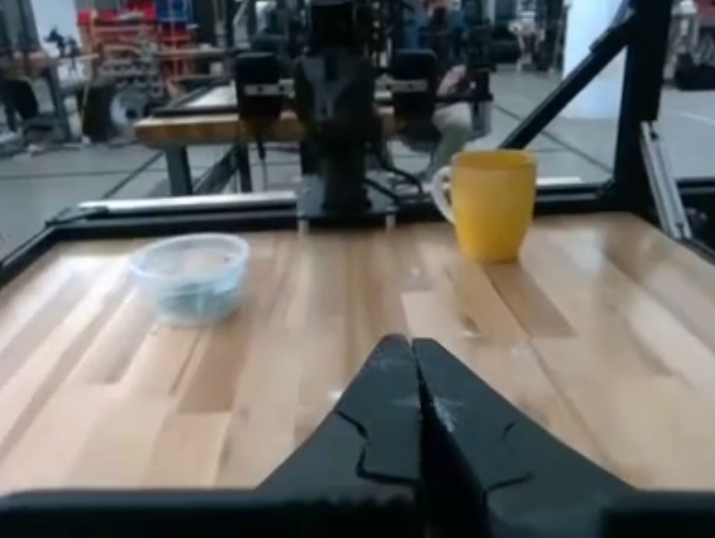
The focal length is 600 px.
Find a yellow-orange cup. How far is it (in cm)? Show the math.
Location: (495, 175)
Endpoints: (483, 153), (483, 260)
Size in the image = 260 - 153 = 107 px
Real size ≈ 11.2 cm
Depth = focal length * real size / size in the image = 600 * 11.2 / 107 = 62.8 cm
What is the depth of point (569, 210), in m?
0.76
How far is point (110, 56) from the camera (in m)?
4.43
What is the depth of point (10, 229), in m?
3.19
